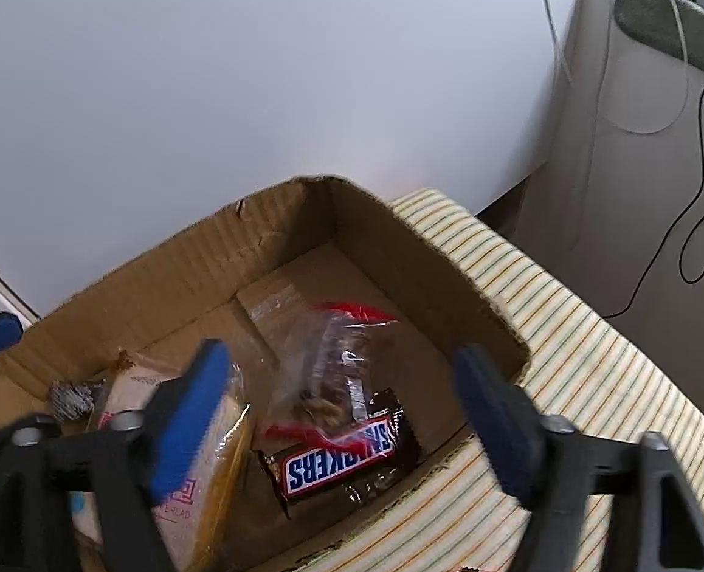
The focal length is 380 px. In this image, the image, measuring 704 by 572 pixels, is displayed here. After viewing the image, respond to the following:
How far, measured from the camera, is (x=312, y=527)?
0.155 meters

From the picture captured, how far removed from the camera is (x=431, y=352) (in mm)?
209

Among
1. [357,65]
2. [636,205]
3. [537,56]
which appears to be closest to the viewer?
[357,65]

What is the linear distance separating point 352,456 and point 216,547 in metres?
0.081

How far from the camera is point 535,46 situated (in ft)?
0.996

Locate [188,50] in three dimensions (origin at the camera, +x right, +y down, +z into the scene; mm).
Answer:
(-78, -111, 141)

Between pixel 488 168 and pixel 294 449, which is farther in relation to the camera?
pixel 488 168

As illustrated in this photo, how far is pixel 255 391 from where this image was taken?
0.659 feet

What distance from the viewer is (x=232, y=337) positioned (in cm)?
22.2

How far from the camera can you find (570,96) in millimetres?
398

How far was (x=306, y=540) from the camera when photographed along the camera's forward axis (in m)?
0.151

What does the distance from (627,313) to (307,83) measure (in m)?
0.583

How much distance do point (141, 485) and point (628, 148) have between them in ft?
1.821

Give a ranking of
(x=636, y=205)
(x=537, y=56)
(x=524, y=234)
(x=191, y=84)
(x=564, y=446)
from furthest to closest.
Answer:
(x=524, y=234) > (x=636, y=205) > (x=537, y=56) > (x=191, y=84) > (x=564, y=446)

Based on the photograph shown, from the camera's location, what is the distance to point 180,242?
0.649 ft

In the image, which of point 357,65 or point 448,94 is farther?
point 448,94

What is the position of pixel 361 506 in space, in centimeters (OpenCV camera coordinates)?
(0.5, 10.7, 15.9)

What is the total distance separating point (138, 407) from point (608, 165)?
1.870 feet

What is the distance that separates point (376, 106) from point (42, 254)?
23.5 cm

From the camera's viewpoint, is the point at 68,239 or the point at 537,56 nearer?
the point at 68,239

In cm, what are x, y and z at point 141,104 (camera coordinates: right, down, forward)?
(-10.2, -8.6, 14.4)

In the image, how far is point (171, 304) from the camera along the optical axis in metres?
0.214

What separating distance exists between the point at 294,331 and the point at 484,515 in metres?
0.141
